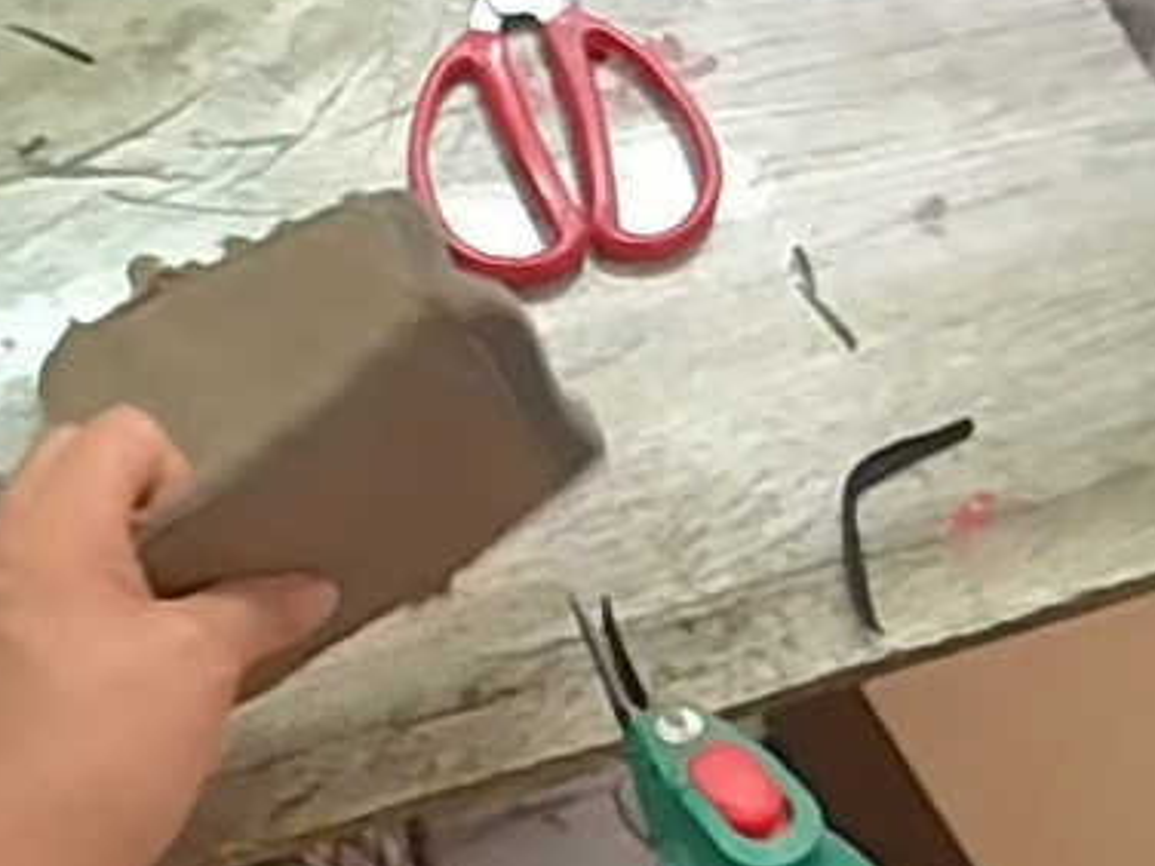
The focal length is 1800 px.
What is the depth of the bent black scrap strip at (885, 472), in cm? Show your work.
Opposite edges: (964, 415), (864, 630)
Real size: about 6.9 cm
Size in the image = sqrt((964 - 864)^2 + (630 - 415)^2) = 237 px
Depth = focal length * real size / size in the image = 1800 * 6.9 / 237 = 52.4 cm
